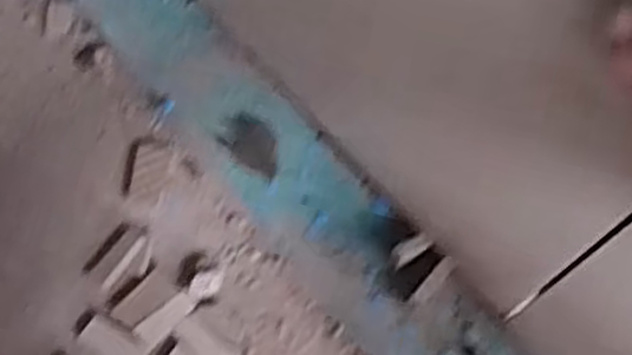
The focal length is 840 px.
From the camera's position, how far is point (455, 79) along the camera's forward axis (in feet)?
2.211

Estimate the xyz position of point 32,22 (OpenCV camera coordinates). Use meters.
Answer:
(-0.250, -0.137, 0.720)

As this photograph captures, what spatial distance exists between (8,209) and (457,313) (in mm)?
361

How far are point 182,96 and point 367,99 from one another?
0.151 metres

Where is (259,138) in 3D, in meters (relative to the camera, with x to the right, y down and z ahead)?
(-0.046, -0.031, 0.667)

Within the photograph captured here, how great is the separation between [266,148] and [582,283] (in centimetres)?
24.7

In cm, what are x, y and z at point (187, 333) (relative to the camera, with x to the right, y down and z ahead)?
(-9.8, 11.8, 63.1)

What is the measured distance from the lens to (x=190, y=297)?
639mm

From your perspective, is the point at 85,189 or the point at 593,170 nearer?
the point at 593,170

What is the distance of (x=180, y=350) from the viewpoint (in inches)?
24.63

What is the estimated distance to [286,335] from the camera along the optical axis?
644mm

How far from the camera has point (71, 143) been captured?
2.256 feet

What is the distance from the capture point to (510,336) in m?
0.607

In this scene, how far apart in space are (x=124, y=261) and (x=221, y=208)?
8.7 cm

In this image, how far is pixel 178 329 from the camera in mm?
632

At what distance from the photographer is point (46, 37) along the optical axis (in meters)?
0.718

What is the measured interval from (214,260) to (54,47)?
0.238 metres

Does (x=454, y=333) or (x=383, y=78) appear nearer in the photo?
(x=454, y=333)

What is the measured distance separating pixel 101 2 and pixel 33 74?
8.6 cm

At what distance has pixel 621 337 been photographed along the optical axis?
0.591 meters

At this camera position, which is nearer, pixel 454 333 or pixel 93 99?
pixel 454 333
